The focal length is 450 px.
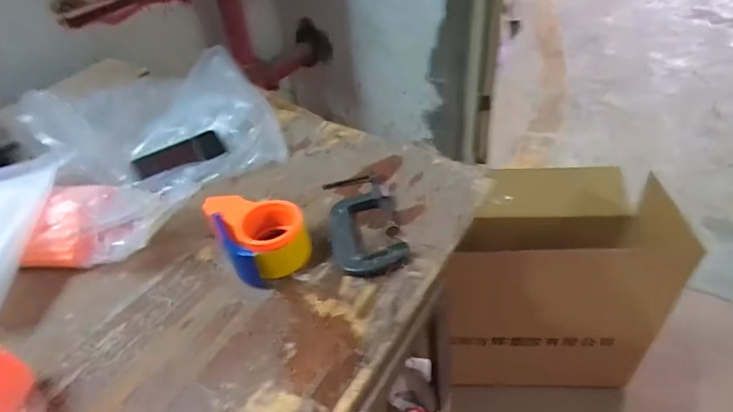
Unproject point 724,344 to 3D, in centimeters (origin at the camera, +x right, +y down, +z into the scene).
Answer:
(98.8, 38.3, 125.1)

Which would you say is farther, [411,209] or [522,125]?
[522,125]

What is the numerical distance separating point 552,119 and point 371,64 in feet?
2.783

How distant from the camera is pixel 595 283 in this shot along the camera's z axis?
1063 millimetres

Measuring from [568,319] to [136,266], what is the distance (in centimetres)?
94.7

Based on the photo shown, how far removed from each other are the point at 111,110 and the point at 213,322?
452mm

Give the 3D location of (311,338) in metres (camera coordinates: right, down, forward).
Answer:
(-0.060, 0.145, 0.493)

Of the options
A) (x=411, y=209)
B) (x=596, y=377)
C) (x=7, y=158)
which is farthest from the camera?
(x=596, y=377)

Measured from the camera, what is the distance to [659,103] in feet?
6.961

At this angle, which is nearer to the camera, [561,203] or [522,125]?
[561,203]

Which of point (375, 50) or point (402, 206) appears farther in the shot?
point (375, 50)

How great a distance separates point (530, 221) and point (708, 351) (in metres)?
0.621

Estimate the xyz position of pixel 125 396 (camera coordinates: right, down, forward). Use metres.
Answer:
(-0.249, 0.197, 0.467)

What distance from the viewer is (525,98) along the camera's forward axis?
2.086 meters

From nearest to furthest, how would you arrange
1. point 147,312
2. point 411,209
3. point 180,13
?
point 147,312 → point 411,209 → point 180,13

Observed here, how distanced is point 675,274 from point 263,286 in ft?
2.924

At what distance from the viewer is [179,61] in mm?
1454

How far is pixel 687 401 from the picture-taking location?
1.071 meters

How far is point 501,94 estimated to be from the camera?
6.968 ft

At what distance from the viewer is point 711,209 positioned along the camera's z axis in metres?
1.628

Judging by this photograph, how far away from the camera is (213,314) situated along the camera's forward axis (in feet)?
1.756

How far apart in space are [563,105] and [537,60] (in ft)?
2.400

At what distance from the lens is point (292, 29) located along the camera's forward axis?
1.640 m
